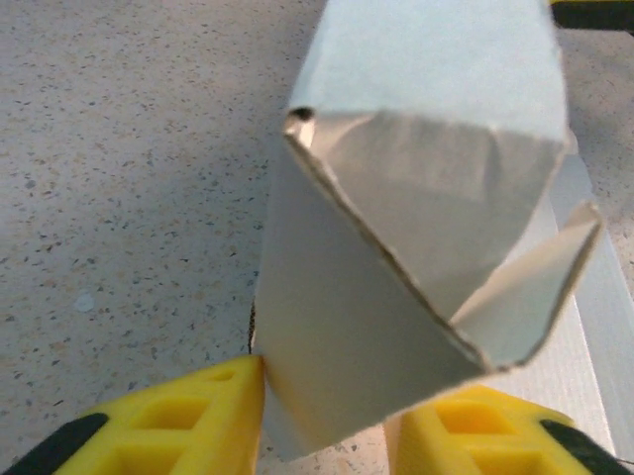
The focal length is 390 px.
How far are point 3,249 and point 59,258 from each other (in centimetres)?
2.3

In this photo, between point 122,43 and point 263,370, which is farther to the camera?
point 122,43

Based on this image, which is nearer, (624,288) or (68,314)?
(68,314)

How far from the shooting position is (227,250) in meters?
0.182

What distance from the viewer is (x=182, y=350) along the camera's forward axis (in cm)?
15.4

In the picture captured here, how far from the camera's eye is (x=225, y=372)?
0.263 feet

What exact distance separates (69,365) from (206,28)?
243mm

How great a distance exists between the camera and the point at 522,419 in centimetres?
6.2

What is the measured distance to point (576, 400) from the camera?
0.567 ft

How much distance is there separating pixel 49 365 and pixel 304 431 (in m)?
0.110

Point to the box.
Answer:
[396,286]

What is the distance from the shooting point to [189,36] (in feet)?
0.886

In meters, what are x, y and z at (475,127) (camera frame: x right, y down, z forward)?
(0.017, -0.012, 0.041)

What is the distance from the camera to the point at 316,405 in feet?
0.254

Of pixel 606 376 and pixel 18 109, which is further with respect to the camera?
pixel 18 109

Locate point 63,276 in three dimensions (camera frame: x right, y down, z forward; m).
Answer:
(-0.107, 0.017, 0.161)

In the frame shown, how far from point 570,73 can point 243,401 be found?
0.406 meters

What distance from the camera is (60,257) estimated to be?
0.543 ft
